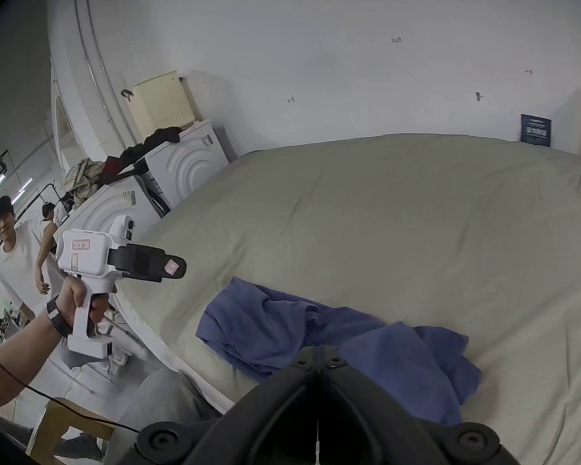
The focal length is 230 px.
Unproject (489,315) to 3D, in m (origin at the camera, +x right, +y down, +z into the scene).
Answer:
(0.282, 0.114, 0.220)

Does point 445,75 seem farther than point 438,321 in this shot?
Yes

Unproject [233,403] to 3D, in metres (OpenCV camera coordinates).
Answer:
(-0.099, 0.267, 0.283)

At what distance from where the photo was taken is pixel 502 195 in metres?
0.376

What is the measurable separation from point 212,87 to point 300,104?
72.0cm

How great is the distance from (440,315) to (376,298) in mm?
105

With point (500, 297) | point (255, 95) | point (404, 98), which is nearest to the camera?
point (500, 297)

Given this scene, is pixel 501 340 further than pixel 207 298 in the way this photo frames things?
No

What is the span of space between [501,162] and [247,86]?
139.7 cm

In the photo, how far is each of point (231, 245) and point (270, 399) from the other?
0.561 metres

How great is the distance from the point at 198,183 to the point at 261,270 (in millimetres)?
1141

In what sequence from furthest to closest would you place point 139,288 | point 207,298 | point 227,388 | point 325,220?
point 139,288 → point 325,220 → point 207,298 → point 227,388

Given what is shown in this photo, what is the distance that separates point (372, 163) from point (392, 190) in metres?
0.224

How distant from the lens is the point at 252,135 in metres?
1.491

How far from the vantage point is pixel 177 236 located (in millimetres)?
808

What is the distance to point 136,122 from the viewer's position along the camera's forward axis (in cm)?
131.8

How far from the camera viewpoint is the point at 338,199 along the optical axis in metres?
0.595

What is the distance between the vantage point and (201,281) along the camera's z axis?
0.529m

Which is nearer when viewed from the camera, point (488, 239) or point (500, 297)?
point (500, 297)

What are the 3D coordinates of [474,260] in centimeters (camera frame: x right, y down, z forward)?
(31.4, 4.2, 29.6)

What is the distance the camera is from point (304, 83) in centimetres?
107.3

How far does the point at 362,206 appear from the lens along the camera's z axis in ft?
1.747

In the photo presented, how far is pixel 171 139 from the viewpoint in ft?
3.918
